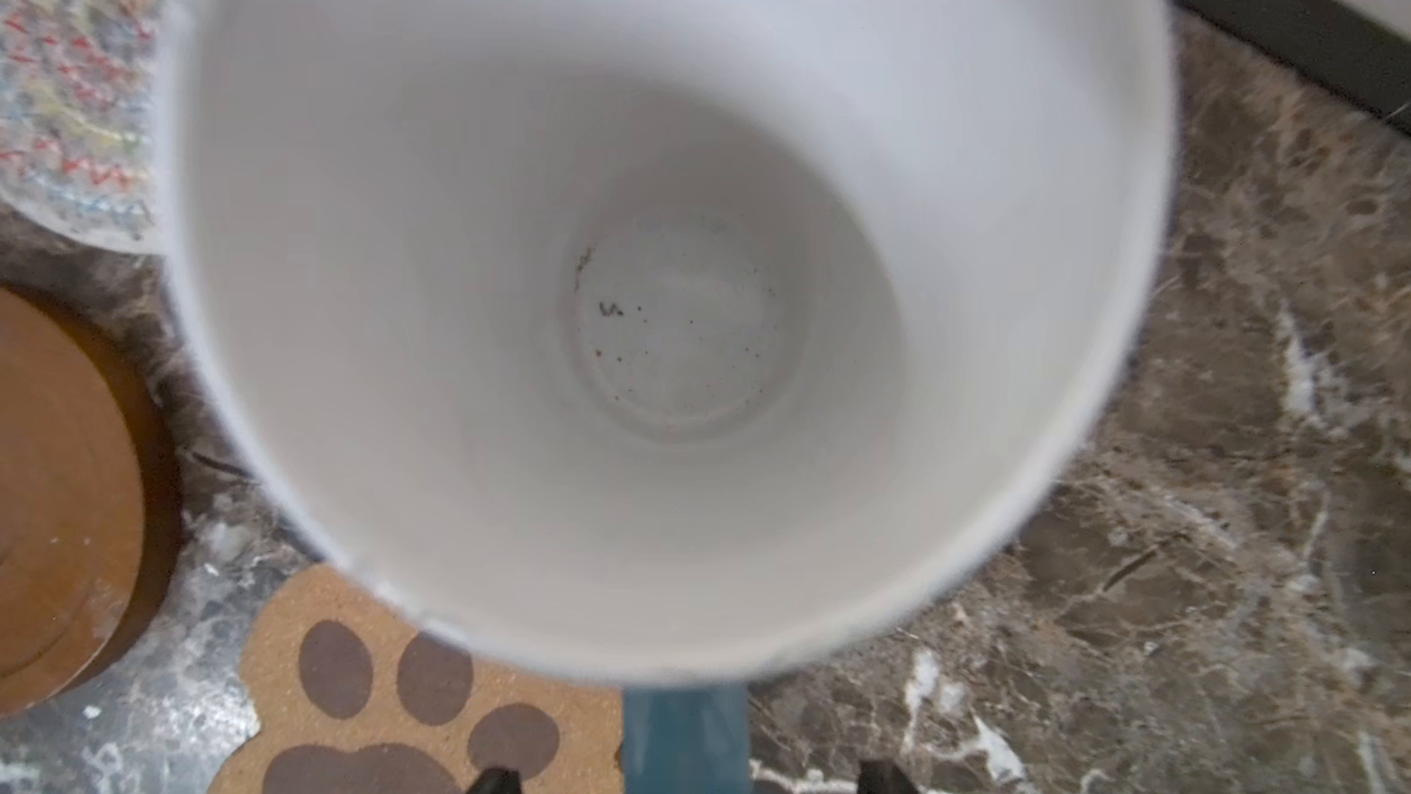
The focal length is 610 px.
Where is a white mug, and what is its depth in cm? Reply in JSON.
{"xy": [681, 410], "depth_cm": 14.9}
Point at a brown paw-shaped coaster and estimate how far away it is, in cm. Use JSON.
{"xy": [387, 717], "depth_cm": 16.1}
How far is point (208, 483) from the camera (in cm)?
16.3
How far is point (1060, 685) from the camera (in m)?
0.17
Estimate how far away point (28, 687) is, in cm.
15.6
